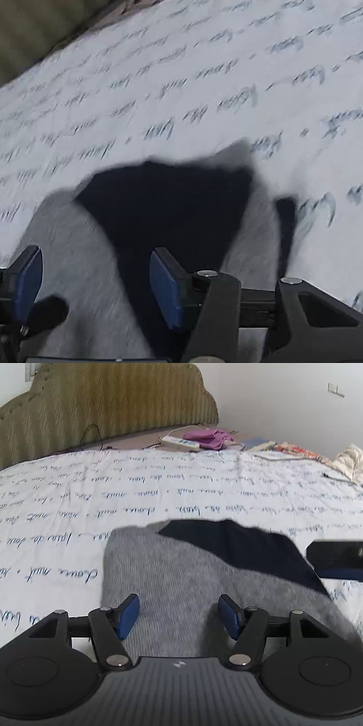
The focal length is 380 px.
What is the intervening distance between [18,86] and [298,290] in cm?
76.0

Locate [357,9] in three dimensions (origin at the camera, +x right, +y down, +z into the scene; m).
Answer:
(0.162, -0.145, 0.288)

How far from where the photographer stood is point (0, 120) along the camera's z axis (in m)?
0.636

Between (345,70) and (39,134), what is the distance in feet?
1.251

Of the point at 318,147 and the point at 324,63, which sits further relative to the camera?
the point at 324,63

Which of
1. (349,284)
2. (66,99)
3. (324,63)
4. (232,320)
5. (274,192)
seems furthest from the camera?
(66,99)

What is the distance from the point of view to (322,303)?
83 mm

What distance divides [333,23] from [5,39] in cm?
92.9

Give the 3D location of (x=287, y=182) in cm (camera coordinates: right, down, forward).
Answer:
(6.2, 0.1, 21.7)

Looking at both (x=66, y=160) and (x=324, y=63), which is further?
(x=66, y=160)

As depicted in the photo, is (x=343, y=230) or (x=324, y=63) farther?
(x=324, y=63)

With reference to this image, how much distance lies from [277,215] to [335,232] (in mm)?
35

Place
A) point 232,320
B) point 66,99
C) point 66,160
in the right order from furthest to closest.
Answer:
1. point 66,99
2. point 66,160
3. point 232,320

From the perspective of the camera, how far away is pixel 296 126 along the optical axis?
24.4 cm

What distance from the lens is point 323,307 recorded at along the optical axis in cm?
8.2

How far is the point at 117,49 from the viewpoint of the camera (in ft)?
1.727

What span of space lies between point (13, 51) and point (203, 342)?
3.543 ft

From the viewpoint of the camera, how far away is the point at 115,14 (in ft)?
3.086

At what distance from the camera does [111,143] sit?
1.156 ft

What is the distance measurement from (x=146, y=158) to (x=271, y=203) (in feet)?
0.405

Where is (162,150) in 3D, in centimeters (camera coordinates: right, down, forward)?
(-1.4, -2.4, 30.0)

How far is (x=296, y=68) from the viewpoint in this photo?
283 mm

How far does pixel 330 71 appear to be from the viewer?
0.259 meters
